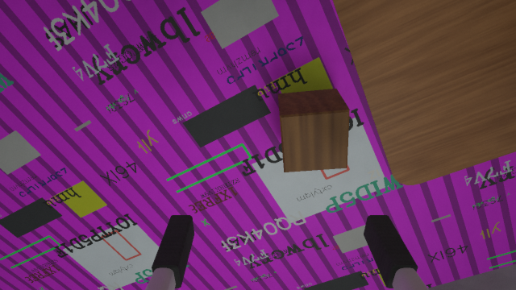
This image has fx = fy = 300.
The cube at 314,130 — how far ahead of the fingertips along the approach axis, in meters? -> 0.038 meters
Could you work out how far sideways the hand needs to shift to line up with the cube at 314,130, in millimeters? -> right 19 millimeters
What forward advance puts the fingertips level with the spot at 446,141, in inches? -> 2.7 inches
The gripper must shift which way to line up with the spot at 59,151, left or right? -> left
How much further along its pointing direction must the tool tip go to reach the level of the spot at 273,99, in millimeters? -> 73 millimeters
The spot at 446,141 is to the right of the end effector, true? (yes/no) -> yes
